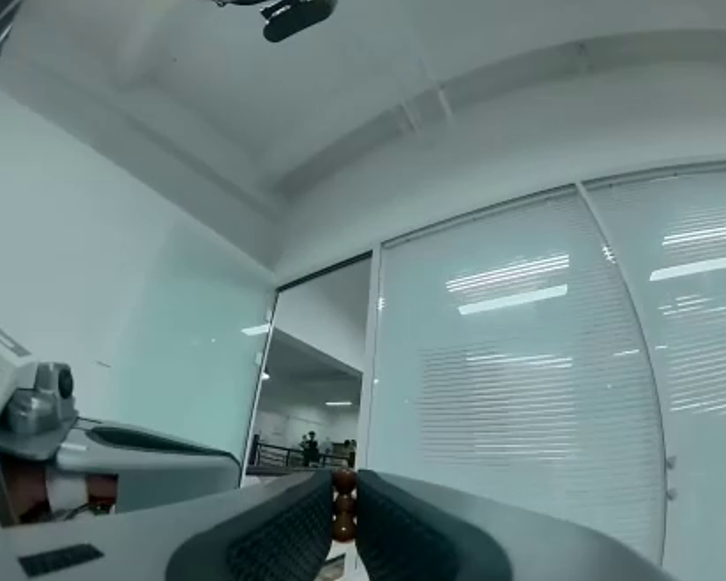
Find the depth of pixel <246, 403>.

Roughly 1.40 metres.

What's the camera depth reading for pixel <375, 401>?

Its depth is about 1.04 metres.

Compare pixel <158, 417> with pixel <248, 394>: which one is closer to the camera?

Pixel <158, 417> is in front.

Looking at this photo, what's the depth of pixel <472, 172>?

1.37 metres, roughly.

